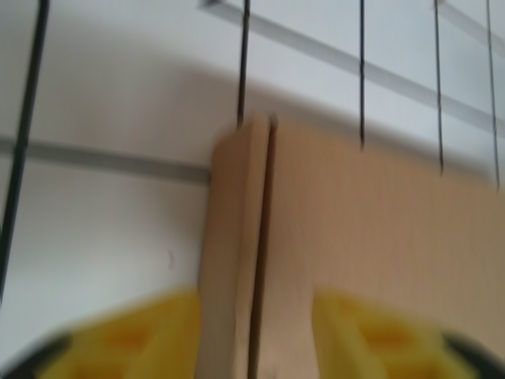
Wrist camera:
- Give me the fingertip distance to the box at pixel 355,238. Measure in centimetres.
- ~7.0 cm
